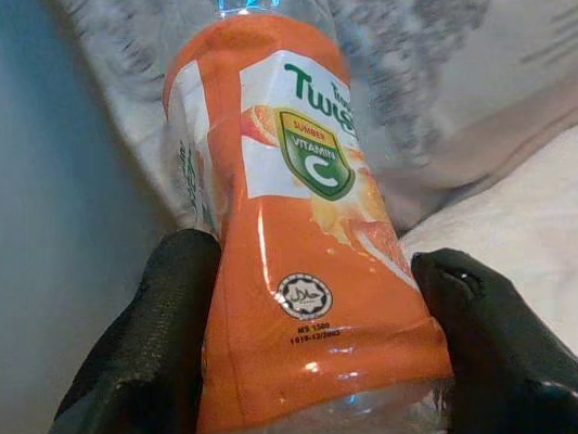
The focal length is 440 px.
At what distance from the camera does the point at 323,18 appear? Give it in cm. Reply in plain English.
The depth of the point at 323,18 is 13.4 centimeters.
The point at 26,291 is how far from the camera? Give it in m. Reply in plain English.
The point at 26,291 has a depth from the camera of 0.439 meters.
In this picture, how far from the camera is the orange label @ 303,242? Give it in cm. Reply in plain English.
Measured from the camera, the orange label @ 303,242 is 7.7 centimeters away.
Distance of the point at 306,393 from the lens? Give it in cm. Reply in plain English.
The z-distance from the camera to the point at 306,393 is 6.3 centimeters.
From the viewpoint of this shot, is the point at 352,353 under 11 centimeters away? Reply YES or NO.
YES
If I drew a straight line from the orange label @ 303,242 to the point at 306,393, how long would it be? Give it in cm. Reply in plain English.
The distance of the orange label @ 303,242 from the point at 306,393 is about 2.5 centimeters.
